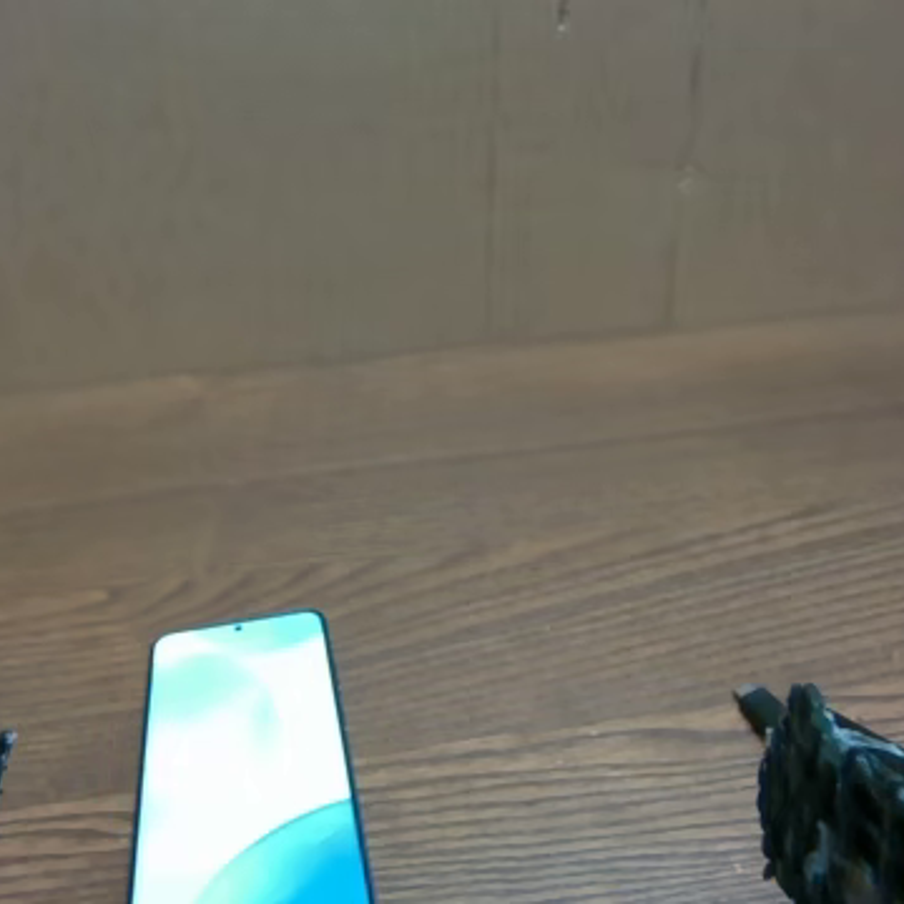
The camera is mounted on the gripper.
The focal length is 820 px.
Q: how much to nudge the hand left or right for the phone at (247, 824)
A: left 0.047 meters
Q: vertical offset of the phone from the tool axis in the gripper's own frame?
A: down 0.158 meters
